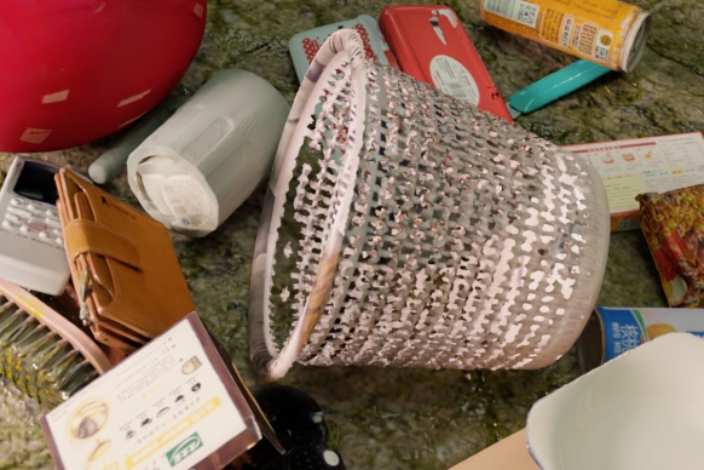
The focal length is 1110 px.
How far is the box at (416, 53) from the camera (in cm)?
91.3
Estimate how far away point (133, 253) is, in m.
0.698
